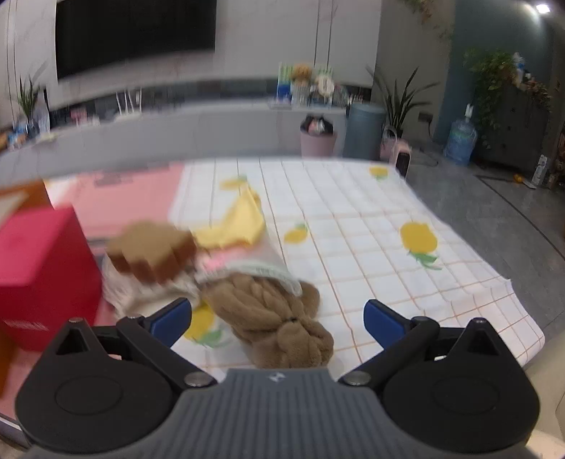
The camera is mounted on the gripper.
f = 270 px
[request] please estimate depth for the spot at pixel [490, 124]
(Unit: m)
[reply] 1.833 metres
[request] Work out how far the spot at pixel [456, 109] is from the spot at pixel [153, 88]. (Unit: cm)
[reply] 255.3 centimetres
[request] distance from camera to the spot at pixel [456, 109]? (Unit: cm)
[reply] 195.9 centimetres
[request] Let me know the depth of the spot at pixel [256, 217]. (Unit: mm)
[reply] 294 millimetres
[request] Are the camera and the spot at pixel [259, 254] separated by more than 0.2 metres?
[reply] Yes
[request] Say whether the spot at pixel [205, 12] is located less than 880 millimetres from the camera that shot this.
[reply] No
